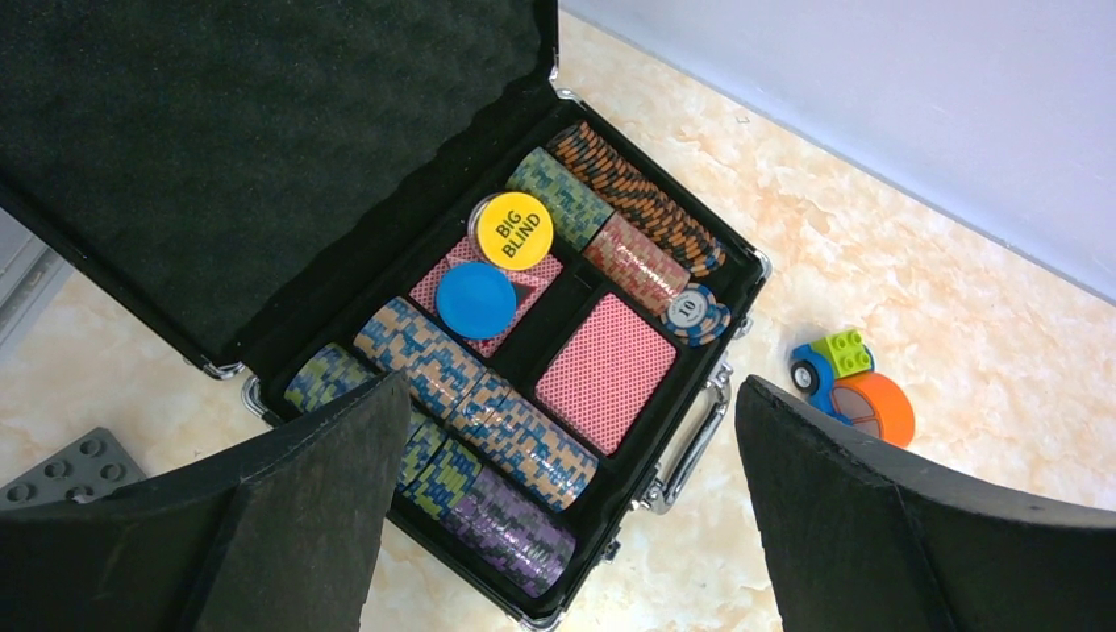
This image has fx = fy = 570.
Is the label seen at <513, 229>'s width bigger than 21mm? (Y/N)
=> Y
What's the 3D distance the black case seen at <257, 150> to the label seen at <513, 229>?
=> approx. 158mm
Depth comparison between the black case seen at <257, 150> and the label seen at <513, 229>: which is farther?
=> the label
